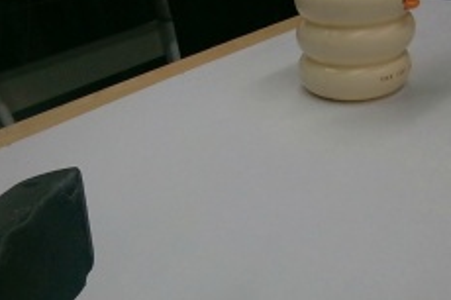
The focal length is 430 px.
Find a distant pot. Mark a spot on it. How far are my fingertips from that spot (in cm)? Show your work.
Where the fingertips would meet: pixel (293, 213), depth ≈ 11.2 cm
Distant pot: pixel (355, 34), depth ≈ 34.9 cm
Ahead = object depth - fingertip depth = 34.9 - 11.2 = 23.7 cm
Right of the fingertips ≈ 7.3 cm
Down from the fingertips ≈ -14.3 cm
Distance = √(ahead² + right² + down²) = √(23.7² + 7.3² + (-14.3)²) = 28.6 cm
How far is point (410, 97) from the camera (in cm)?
38.6
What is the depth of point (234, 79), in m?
0.473
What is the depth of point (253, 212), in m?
0.274
